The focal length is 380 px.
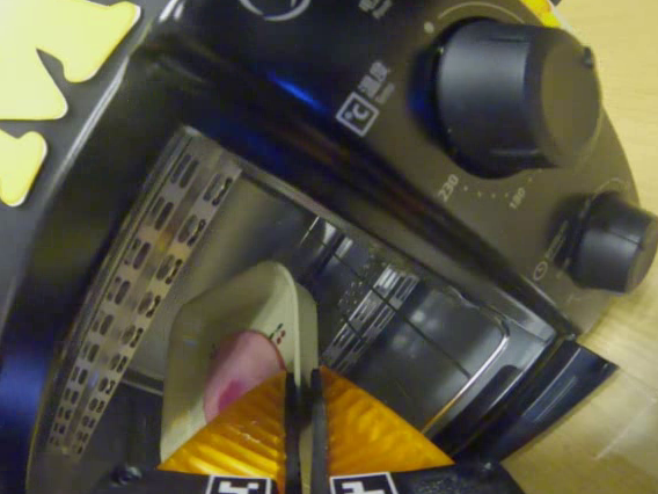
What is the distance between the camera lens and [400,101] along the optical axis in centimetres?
6.3

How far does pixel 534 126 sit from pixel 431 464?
0.094 meters

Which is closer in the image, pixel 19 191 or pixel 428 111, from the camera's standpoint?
pixel 428 111

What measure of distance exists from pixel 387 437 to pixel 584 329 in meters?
0.093

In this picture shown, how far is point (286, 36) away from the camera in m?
0.053

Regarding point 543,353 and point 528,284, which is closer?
point 528,284

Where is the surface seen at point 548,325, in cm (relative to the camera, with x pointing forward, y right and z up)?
(11.7, 8.0, -3.3)

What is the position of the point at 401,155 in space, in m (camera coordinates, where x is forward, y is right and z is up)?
(0.068, 0.014, 0.019)

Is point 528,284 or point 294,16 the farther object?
point 528,284

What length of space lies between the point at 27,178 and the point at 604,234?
1.869ft

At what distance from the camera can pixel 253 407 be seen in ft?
0.374

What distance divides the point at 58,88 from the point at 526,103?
0.537 m

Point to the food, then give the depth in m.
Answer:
[240,371], 0.177 m

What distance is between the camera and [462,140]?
0.220 feet

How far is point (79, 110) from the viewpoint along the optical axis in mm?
377

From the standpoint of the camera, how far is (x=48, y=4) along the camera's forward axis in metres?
0.303

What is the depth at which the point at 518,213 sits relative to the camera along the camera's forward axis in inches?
3.28

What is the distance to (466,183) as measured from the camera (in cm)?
7.5

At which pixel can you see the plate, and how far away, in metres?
(248, 313), 0.193 metres

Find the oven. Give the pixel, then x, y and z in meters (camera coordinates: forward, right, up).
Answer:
(294, 34), at (0.053, -0.005, 0.040)
